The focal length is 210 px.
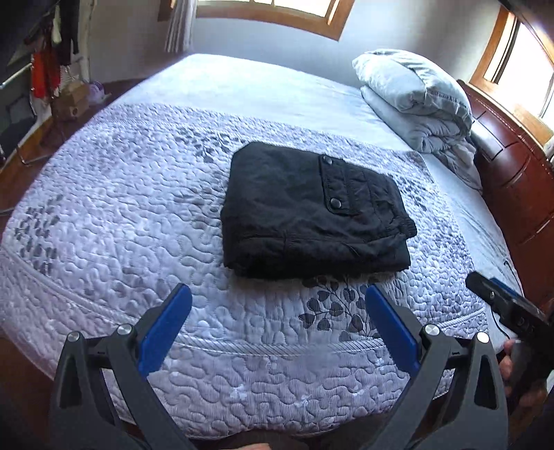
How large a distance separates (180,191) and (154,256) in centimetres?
13.6

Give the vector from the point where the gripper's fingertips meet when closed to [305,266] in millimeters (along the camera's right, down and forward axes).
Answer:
(34, 14, 137)

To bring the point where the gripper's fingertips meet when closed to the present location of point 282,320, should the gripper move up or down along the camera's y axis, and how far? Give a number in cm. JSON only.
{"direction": "down", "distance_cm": 9.2}

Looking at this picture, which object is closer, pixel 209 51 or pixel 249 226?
pixel 249 226

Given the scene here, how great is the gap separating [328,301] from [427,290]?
0.236 m

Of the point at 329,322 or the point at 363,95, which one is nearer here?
the point at 329,322

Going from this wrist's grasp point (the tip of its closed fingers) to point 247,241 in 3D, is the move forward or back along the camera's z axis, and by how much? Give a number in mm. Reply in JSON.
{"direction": "forward", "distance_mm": 110}

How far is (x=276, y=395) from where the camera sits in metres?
0.210

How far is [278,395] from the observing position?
210 millimetres

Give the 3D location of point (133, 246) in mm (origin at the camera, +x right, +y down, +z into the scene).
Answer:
(-217, 27, 262)

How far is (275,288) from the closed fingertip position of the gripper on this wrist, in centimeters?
17.0

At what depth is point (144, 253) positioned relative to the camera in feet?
0.859

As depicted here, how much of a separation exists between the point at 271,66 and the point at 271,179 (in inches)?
47.76

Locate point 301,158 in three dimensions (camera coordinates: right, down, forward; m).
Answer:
(0.037, -0.118, 0.344)

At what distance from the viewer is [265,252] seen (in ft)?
0.783

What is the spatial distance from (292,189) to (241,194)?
0.077m

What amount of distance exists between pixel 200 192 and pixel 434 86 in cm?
107.3

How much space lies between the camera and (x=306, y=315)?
0.928 ft

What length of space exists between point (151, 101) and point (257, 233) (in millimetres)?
691

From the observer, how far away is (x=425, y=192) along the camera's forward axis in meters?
0.584

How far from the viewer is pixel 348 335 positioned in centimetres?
27.9

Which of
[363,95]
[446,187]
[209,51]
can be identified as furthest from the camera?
[209,51]

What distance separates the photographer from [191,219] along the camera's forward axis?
0.323 meters

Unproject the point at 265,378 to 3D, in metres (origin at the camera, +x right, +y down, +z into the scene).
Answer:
(-0.017, 0.192, 0.221)

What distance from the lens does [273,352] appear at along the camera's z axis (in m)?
0.244

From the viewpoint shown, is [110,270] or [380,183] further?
[380,183]

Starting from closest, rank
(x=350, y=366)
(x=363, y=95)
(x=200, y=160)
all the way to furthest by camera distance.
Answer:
(x=350, y=366), (x=200, y=160), (x=363, y=95)
